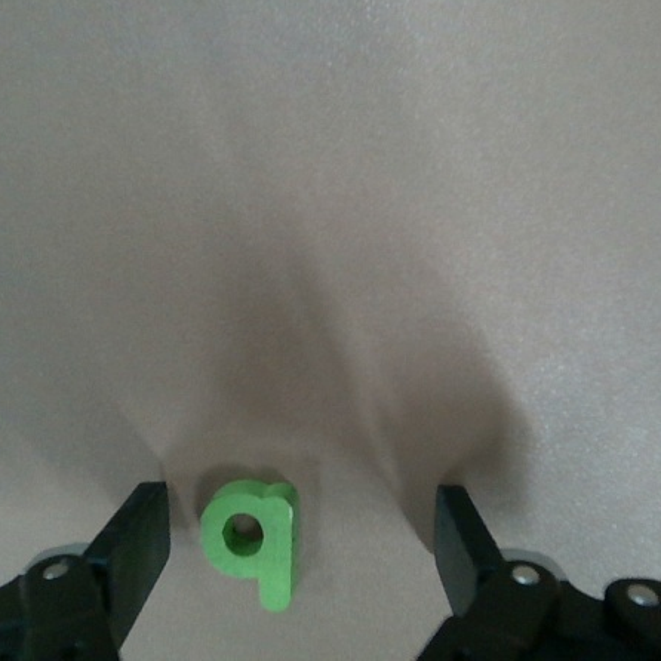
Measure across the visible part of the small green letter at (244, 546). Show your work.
Real span ≈ 2.4 cm
Edges: (203, 546), (295, 546)
Apparent span = 295 - 203 = 92 px
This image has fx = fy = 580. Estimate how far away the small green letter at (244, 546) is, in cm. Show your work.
Depth = focal length · real span / apparent span = 580 · 2.4 / 92 = 15.1 cm
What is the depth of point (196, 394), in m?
0.147
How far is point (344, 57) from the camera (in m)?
0.131
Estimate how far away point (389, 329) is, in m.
0.141
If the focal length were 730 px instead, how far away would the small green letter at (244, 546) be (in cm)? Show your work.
Depth = focal length · real span / apparent span = 730 · 2.4 / 92 = 19.0 cm
